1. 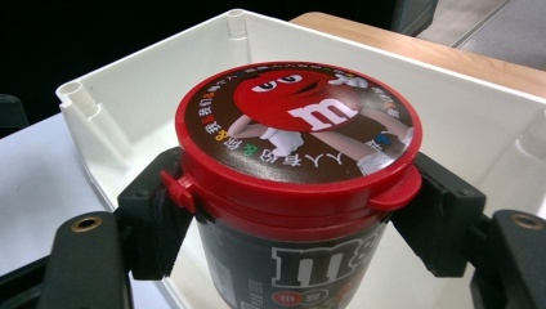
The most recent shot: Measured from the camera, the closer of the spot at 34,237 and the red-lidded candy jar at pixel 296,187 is the red-lidded candy jar at pixel 296,187.
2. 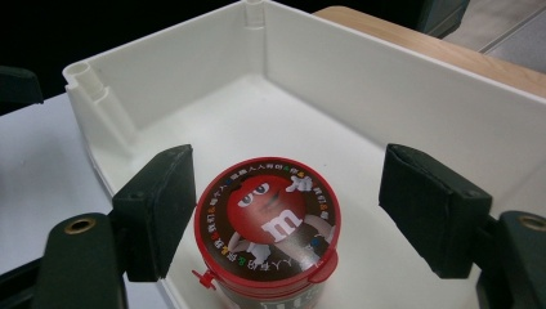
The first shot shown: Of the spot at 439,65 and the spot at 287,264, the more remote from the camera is the spot at 439,65.
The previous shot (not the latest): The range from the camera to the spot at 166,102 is 28.4 cm.
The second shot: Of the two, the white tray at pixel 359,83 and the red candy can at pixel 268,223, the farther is the white tray.
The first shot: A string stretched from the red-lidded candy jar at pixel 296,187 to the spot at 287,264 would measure 2.6 cm.
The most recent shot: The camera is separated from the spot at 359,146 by 24.4 cm.
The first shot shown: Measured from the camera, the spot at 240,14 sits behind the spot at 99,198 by 4.7 cm.
